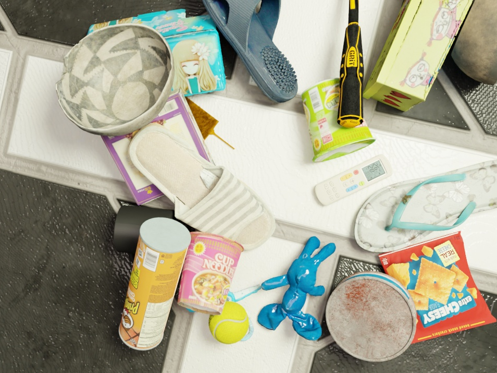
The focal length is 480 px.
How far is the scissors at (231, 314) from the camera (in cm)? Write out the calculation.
Opposite edges: (229, 290), (229, 344)
Physical span across the line of sight ≈ 9.0 cm
Apparent span = 344 - 290 = 54 px
Distance from the camera = focal length * physical span / apparent span = 480 * 9.0 / 54 = 80.0 cm
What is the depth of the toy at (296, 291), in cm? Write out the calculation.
Opposite edges: (314, 236), (298, 334)
Physical span across the line of sight ≈ 15.7 cm
Apparent span = sqrt((314 - 298)^2 + (334 - 236)^2) = 99 px
Distance from the camera = focal length * physical span / apparent span = 480 * 15.7 / 99 = 76.1 cm
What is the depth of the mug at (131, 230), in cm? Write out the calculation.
Opposite edges: (115, 218), (173, 218)
Physical span across the line of sight ≈ 9.7 cm
Apparent span = 173 - 115 = 58 px
Distance from the camera = focal length * physical span / apparent span = 480 * 9.7 / 58 = 80.3 cm
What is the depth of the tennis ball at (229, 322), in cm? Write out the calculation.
Opposite edges: (229, 301), (229, 344)
Physical span across the line of sight ≈ 6.9 cm
Apparent span = 344 - 301 = 43 px
Distance from the camera = focal length * physical span / apparent span = 480 * 6.9 / 43 = 77.0 cm
